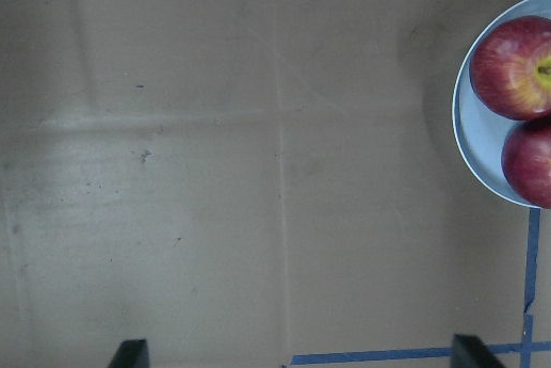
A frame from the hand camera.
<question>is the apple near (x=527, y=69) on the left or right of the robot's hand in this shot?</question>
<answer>Right</answer>
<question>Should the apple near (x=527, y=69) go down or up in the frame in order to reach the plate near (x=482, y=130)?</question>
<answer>Down</answer>
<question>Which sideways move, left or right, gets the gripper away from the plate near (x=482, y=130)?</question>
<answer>Left</answer>
